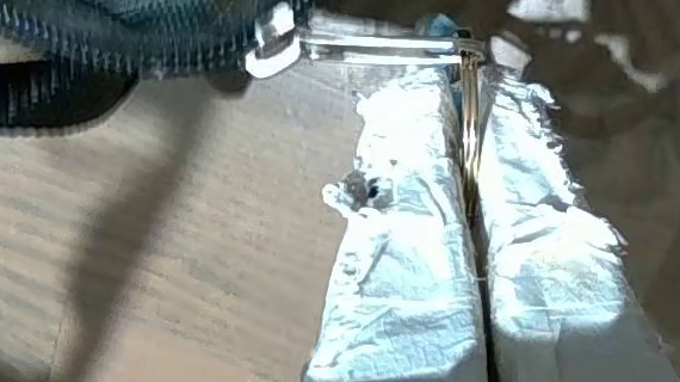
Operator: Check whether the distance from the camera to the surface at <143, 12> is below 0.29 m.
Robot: yep
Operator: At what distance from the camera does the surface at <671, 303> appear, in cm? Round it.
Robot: around 29 cm
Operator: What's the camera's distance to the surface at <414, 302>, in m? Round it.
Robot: around 0.08 m
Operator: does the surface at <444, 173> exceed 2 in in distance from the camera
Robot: yep
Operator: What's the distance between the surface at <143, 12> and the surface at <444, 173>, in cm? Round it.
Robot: around 6 cm
